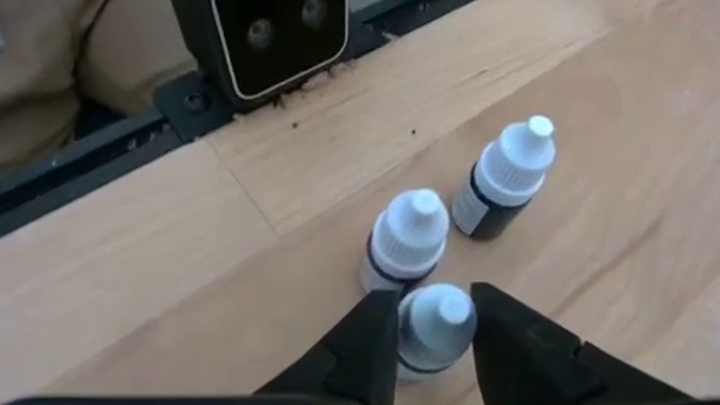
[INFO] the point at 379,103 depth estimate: 17 centimeters.
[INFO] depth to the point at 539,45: 19 centimeters.
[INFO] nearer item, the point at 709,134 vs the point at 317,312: The point at 317,312.
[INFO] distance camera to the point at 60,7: 47 centimeters.
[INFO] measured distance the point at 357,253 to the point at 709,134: 15 centimeters.
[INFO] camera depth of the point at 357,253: 14 centimeters.
